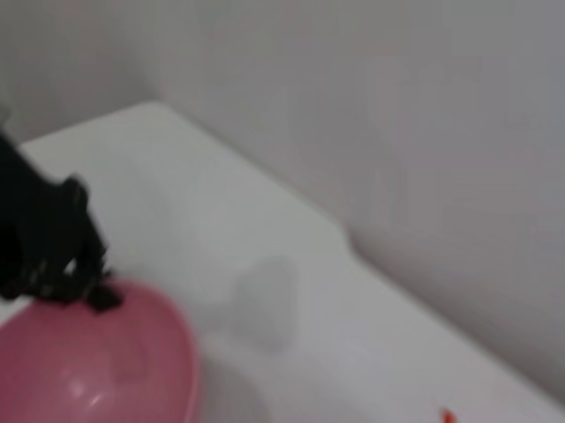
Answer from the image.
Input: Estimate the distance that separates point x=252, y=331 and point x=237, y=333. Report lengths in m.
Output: about 0.015 metres
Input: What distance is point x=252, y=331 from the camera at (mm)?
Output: about 525 millimetres
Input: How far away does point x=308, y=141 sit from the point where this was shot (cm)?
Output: about 61.4 centimetres
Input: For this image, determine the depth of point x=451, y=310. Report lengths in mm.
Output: about 566 millimetres
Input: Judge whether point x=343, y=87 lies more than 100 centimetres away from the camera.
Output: no
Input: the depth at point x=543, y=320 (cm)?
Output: about 48.8 centimetres
